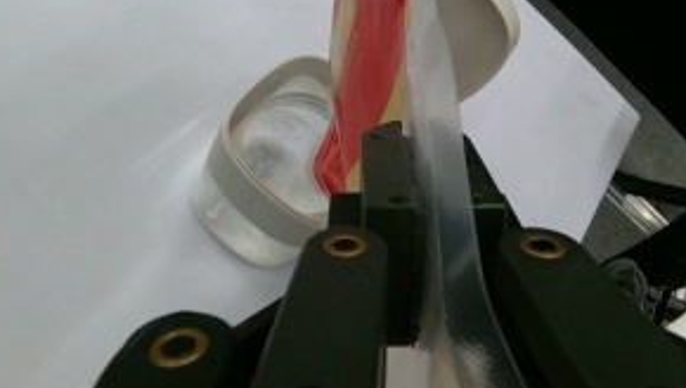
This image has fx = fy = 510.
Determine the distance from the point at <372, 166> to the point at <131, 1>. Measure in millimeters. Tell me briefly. Approximately 295mm.
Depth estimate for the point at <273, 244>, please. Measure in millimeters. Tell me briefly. That's 278mm.
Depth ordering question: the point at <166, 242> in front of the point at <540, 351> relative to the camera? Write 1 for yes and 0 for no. 0
